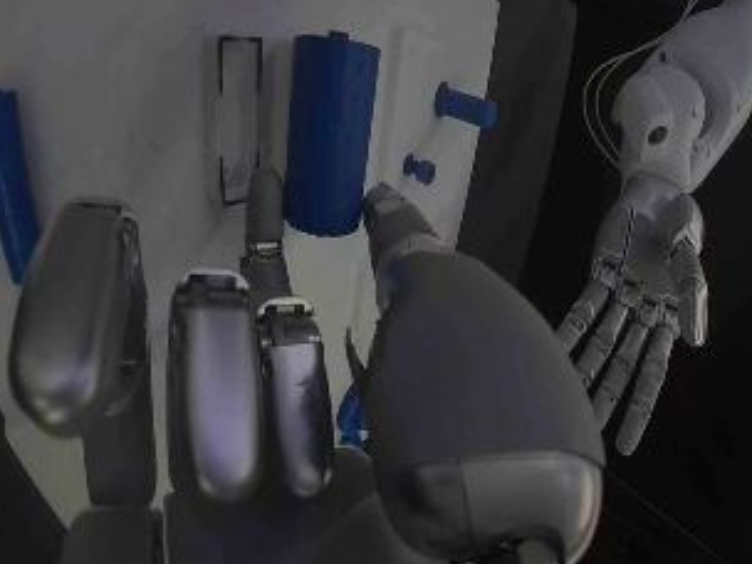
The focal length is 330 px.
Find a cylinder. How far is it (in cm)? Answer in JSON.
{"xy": [332, 122], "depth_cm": 11.7}
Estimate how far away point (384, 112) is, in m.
0.200
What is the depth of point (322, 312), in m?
0.222
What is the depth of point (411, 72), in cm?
19.9
